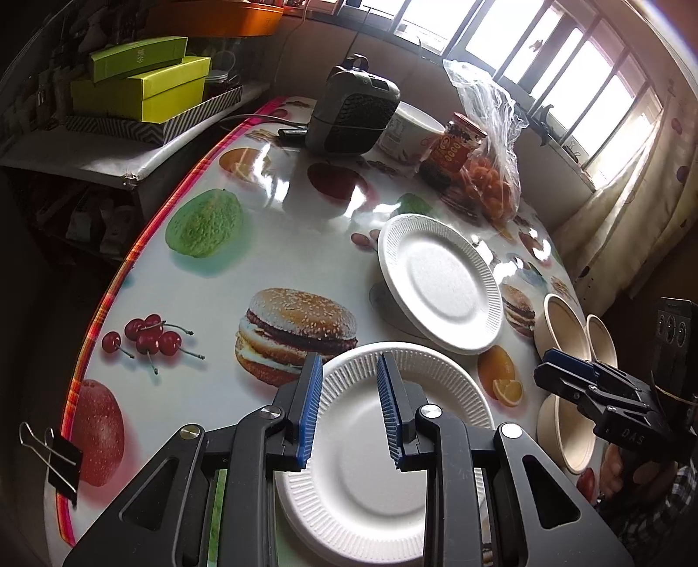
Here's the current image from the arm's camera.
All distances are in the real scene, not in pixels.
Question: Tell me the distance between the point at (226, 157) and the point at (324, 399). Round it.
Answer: Close to 30 cm.

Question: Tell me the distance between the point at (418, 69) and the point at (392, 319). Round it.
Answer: Close to 61 cm.

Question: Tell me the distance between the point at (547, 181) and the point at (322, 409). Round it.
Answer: Close to 86 cm.

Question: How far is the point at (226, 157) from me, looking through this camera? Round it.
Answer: Roughly 28 cm.

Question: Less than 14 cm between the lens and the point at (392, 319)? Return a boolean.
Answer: false

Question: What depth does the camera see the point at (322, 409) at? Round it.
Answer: Looks like 17 cm.

